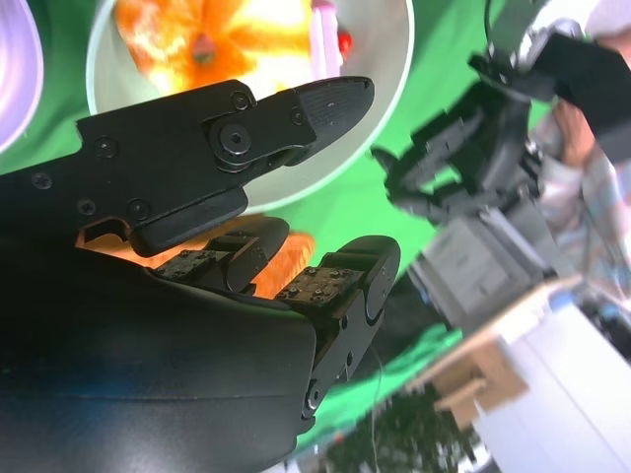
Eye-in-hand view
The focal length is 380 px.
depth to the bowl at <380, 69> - 0.274 metres
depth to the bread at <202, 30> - 0.203 metres
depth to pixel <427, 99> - 0.441 metres
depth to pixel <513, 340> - 2.140 metres
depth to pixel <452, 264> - 2.198 metres
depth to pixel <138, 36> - 0.190 metres
